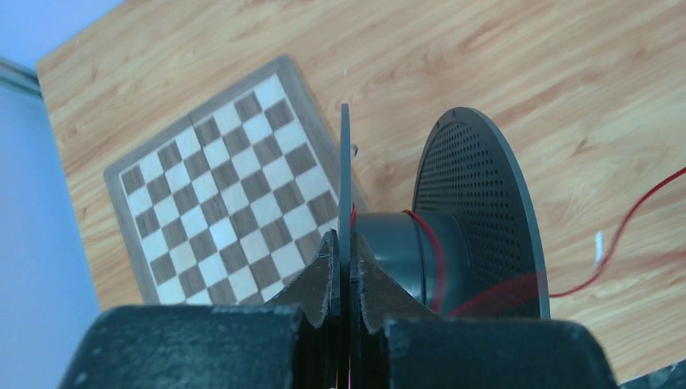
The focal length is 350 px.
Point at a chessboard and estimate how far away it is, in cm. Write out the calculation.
Location: (225, 192)
Edge pixels: (132, 265), (333, 141)
Size in the image = √((333 − 132)² + (265 − 141)²) = 236 px
Real size ≈ 28.6 cm
Depth = focal length × real size / size in the image = 350 × 28.6 / 236 = 42.4 cm
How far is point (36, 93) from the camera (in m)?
0.551
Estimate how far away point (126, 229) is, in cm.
43.1
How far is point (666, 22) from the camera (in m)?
0.343
